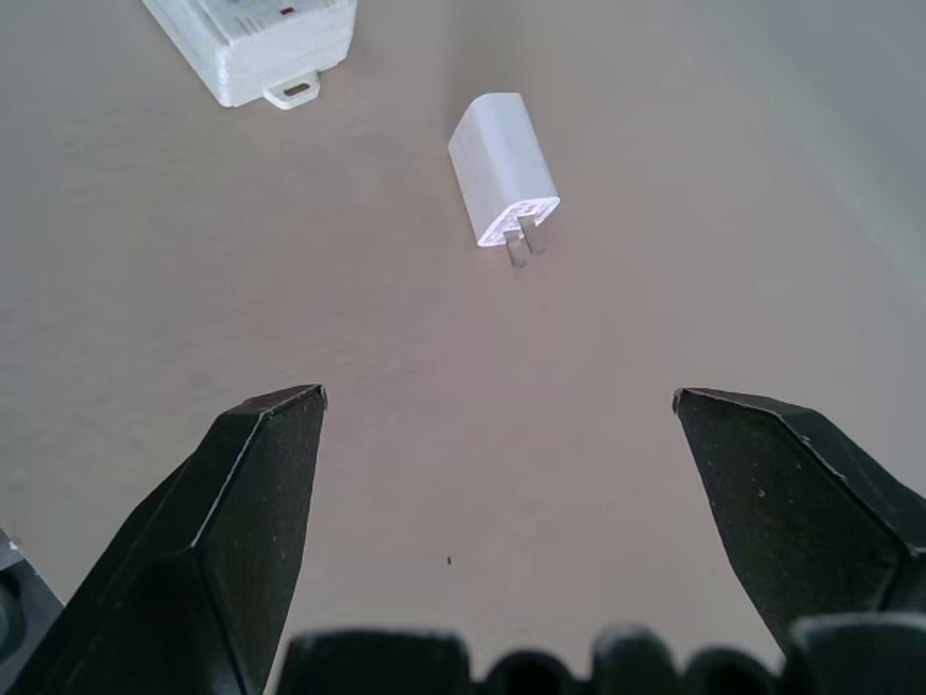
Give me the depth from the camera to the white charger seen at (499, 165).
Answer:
222 millimetres
